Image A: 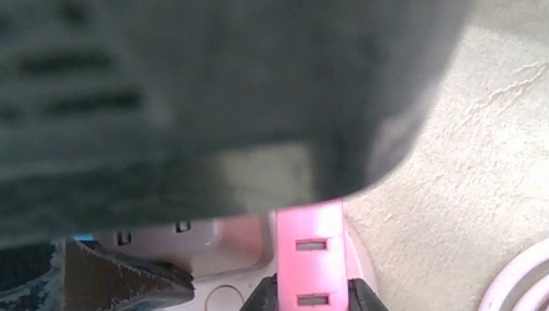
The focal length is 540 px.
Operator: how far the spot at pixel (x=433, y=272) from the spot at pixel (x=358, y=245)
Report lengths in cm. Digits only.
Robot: 3
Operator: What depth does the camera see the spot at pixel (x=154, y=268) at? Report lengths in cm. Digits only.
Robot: 14
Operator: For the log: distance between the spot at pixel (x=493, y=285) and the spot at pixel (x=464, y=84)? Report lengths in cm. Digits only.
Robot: 8
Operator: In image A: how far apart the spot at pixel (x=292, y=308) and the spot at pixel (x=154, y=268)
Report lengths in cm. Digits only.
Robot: 4
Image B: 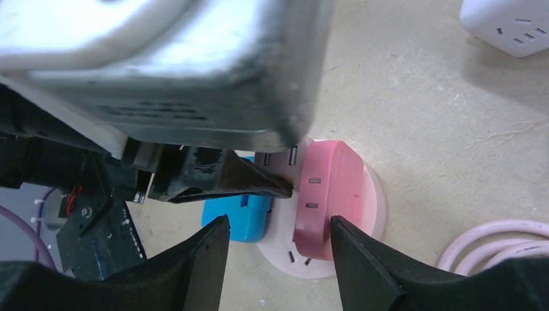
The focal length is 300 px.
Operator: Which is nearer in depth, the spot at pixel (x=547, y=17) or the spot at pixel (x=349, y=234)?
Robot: spot at pixel (x=349, y=234)
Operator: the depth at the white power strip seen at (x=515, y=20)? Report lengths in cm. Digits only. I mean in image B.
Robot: 16
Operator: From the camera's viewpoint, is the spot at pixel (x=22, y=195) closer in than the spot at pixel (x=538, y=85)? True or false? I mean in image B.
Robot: false
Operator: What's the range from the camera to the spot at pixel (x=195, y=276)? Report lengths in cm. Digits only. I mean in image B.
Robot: 9
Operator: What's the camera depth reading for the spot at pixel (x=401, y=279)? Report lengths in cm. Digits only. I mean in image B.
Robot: 6
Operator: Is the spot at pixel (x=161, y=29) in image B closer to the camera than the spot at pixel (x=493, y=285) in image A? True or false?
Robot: true
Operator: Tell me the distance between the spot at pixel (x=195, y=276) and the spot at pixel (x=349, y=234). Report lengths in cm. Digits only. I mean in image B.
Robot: 5
